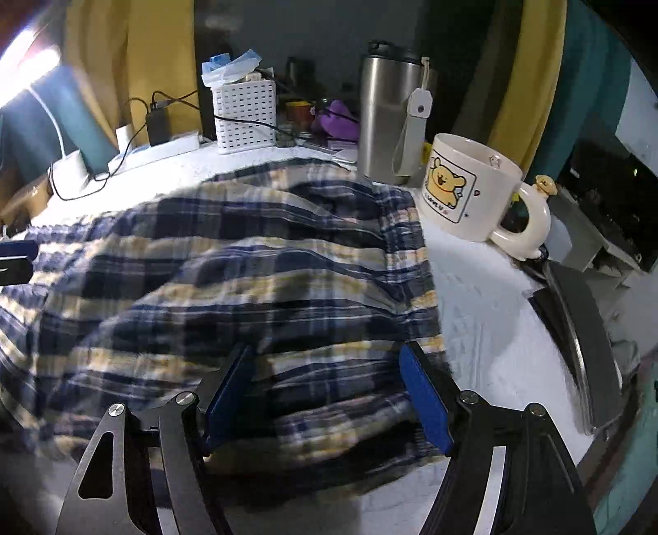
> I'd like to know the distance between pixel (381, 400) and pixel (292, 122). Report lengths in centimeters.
about 40.8 centimeters
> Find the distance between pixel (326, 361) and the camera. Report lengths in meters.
about 0.109 meters
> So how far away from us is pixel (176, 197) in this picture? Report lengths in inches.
about 5.5 inches
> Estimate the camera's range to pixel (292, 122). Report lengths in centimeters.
about 35.2 centimeters
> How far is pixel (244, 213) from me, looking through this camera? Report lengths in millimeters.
about 143 millimeters
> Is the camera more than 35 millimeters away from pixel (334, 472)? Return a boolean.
true
